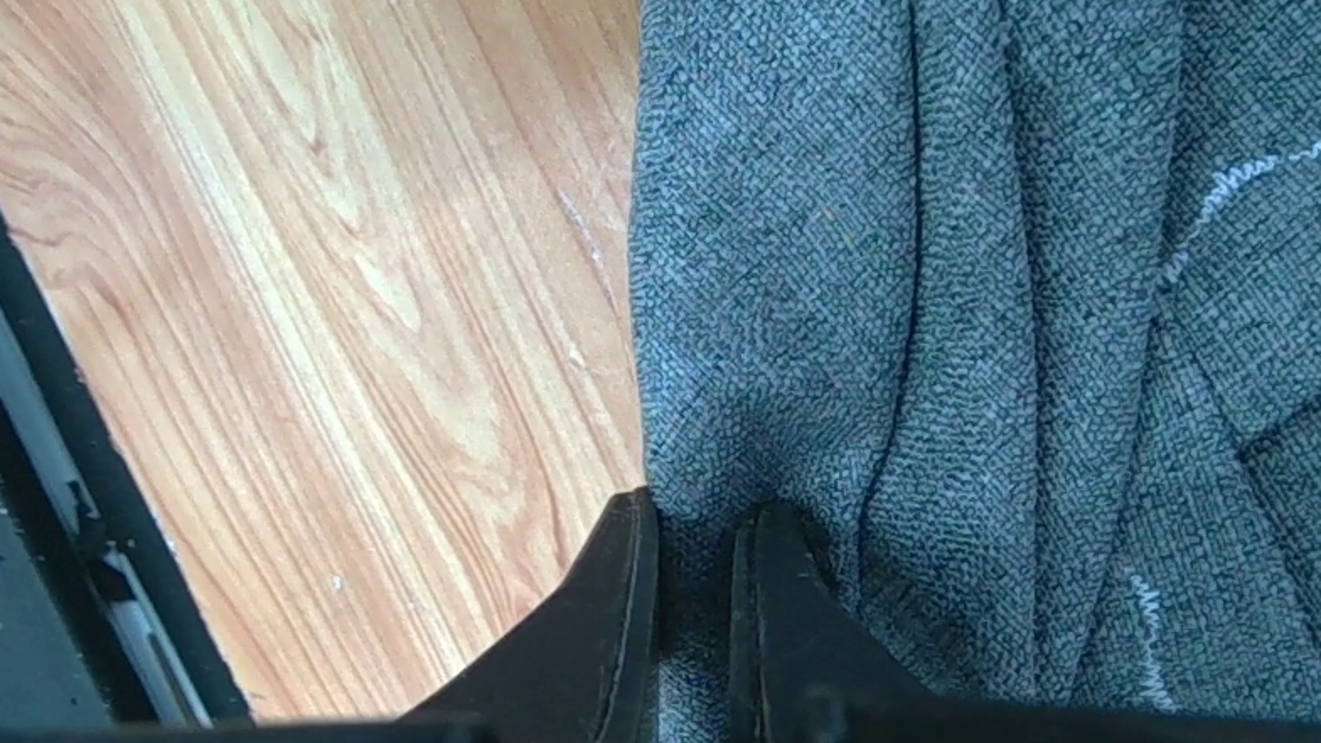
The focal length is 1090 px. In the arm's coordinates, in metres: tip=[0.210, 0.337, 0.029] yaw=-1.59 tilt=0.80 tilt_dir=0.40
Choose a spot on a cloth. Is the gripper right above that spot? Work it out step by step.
Cloth: at (1212, 208)
Going straight down, the gripper lands at: (726, 503)
Error right in the picture ≈ 0.063 m
Error up in the picture ≈ 0.043 m
Picture right, in the arm's axes = (cos(yaw), sin(yaw)) = (cos(-1.59), sin(-1.59)) = (-0.019, -1.000)
Picture up, in the arm's axes = (-sin(yaw), cos(yaw)) = (1.000, -0.019)
Move = error right × picture right + error up × picture up = 0.063 × (-0.019, -1.000) + 0.043 × (1.000, -0.019) = (0.042, -0.064) m
Goal = tip + move = (0.210, 0.337) + (0.042, -0.064) = (0.252, 0.273) m
Length of the move = √(0.042² + (-0.064)²) = 0.077 m
Lined up (within 0.02 m)? 0.077 ≥ 0.02, so no
